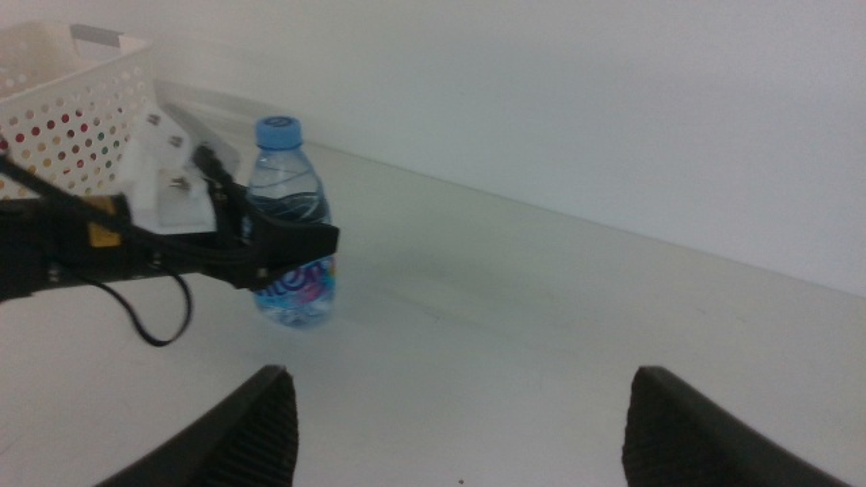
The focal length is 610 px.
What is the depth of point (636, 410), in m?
0.113
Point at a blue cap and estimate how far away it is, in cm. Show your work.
Location: (278, 129)
Endpoints: (256, 133), (301, 133)
Apparent span = 301 - 256 = 45 px
Actual span ≈ 3.0 cm
Depth = focal length × actual span / apparent span = 610 × 3.0 / 45 = 40.7 cm
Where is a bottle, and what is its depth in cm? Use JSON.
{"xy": [284, 190], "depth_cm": 42.6}
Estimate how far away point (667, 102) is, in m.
0.549
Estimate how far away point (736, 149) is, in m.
0.540
